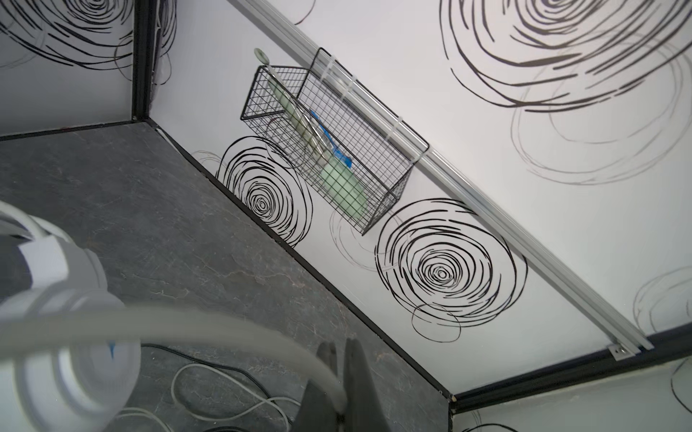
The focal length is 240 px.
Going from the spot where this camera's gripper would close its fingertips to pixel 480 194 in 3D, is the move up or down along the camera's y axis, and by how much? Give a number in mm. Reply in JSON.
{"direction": "up", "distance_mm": 84}

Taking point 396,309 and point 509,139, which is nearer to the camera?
point 509,139

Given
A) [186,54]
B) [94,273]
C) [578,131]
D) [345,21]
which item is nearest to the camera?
[94,273]

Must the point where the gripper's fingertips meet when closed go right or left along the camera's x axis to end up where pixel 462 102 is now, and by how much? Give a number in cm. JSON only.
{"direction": "right", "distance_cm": 21.3}

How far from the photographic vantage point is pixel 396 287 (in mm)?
630

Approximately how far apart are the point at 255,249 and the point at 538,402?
733mm

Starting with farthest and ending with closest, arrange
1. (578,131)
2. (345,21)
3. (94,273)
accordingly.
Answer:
(345,21) > (578,131) > (94,273)

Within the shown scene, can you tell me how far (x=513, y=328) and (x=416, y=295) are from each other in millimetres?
215

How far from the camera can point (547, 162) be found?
1.314 ft

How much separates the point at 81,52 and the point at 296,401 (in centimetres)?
82.4

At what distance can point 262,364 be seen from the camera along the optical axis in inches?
18.33

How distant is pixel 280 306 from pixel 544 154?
578 millimetres

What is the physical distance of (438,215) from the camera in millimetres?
516

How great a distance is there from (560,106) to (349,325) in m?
0.586

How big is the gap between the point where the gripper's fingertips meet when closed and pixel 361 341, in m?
0.583

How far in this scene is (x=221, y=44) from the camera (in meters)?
0.563

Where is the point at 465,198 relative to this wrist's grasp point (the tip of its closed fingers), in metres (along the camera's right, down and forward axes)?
(0.237, -0.078, 0.353)

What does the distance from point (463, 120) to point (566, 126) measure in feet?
0.478

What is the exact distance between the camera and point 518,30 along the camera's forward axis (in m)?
0.351

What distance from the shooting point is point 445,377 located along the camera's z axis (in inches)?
26.64

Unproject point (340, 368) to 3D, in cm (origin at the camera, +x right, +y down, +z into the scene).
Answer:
(0.4, 32.6, 54.6)

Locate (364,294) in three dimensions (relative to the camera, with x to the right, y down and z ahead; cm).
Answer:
(7.2, 21.1, 67.7)

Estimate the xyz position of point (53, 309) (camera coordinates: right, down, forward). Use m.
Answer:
(-0.177, 0.055, 0.149)

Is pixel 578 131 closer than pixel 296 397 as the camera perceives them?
Yes

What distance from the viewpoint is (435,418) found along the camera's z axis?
59.4 cm

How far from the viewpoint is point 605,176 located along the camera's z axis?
0.378 metres

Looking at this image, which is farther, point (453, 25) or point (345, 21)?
point (345, 21)
